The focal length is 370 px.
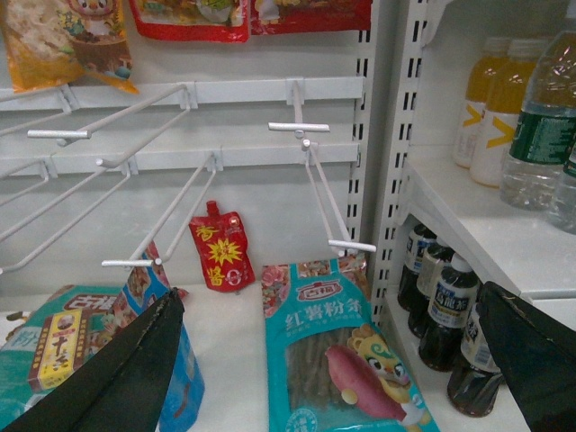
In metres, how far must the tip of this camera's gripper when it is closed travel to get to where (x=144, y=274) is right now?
0.358

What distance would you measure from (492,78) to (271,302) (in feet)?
1.553

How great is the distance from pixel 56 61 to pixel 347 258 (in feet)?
1.790

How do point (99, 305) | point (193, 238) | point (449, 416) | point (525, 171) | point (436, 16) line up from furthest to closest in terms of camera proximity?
point (193, 238)
point (99, 305)
point (449, 416)
point (436, 16)
point (525, 171)

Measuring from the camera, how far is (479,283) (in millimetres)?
512

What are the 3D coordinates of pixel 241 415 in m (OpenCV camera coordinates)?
(-0.070, 0.247, 0.469)

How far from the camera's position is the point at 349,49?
1.724 feet

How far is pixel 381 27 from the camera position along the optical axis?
1.742ft

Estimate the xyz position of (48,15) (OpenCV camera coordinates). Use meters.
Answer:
(-0.291, -0.248, 0.426)

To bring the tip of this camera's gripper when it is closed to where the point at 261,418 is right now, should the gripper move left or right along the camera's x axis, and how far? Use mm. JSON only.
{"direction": "left", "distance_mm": 52}

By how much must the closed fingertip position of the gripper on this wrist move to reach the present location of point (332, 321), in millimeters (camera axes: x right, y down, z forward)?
(47, 123, 447)

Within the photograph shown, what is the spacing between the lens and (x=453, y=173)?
55.2 cm

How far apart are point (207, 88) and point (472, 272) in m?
0.452

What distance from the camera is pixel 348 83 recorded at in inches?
20.48

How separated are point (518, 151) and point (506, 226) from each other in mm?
92

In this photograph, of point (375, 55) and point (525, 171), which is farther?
point (375, 55)

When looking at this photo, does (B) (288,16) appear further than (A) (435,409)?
No

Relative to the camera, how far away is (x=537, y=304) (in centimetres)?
31.2

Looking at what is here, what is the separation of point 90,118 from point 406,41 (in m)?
0.475

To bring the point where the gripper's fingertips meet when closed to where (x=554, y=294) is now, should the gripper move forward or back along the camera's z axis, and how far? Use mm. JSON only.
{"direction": "forward", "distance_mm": 217}

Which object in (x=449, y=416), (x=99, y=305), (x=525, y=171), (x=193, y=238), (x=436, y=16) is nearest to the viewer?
(x=525, y=171)

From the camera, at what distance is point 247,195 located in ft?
2.061

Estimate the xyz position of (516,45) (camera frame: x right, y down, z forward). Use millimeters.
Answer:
(265, -217, 432)

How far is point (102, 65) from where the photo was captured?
453mm

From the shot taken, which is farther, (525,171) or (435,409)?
(435,409)

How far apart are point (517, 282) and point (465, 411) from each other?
290 millimetres

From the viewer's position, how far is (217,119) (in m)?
0.547
